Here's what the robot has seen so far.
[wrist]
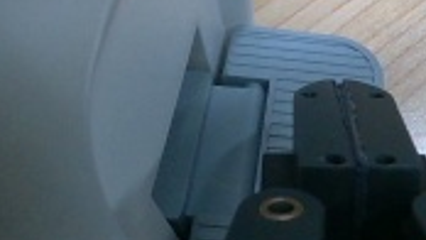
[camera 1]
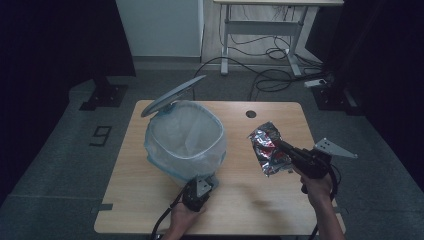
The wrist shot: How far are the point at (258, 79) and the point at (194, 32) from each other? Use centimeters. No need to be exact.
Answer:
3 centimetres.
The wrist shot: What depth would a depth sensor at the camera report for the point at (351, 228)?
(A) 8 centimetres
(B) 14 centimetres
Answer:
A
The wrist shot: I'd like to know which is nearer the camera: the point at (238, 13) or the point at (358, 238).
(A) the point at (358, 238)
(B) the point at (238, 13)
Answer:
A
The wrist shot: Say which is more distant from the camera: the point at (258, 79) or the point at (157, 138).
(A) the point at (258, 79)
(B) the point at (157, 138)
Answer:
A
